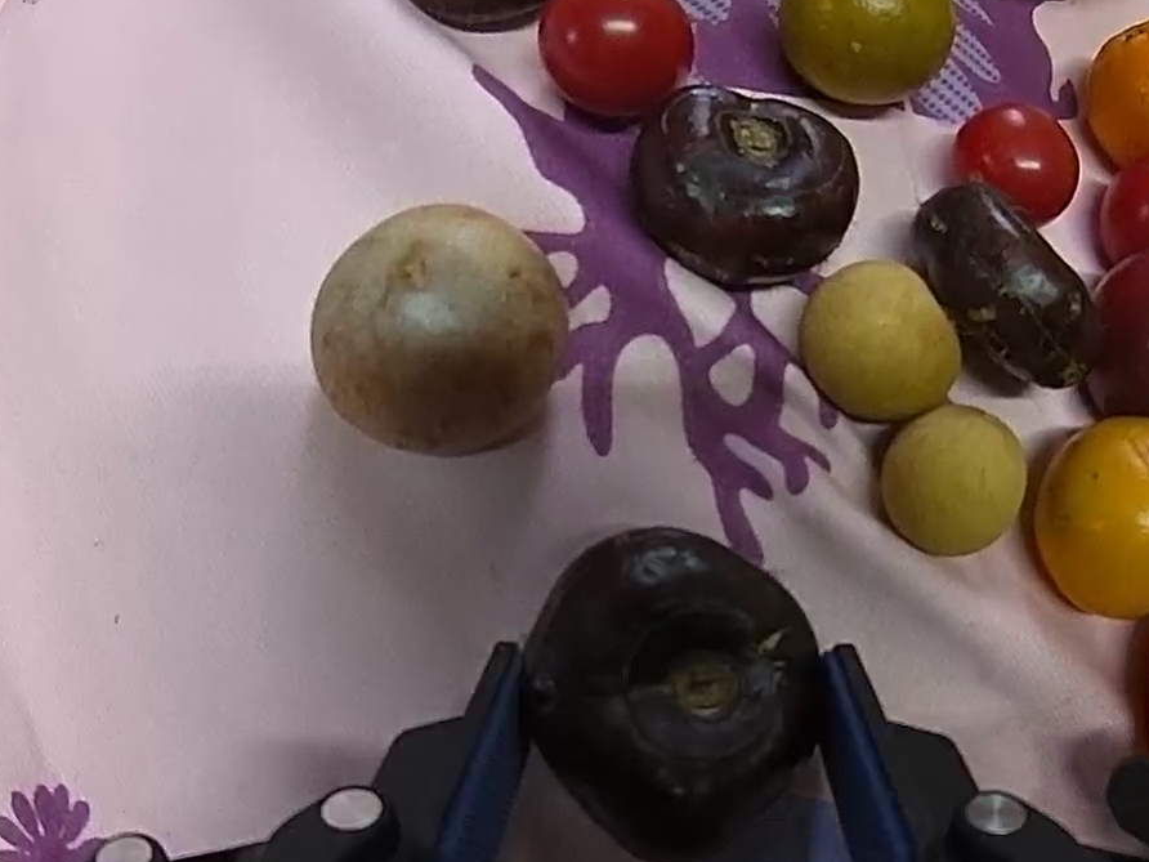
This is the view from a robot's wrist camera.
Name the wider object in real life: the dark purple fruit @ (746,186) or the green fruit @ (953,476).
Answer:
the dark purple fruit
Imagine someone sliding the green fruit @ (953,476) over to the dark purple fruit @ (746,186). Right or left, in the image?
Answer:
left
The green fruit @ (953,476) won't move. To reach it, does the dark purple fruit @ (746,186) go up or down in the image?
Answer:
down
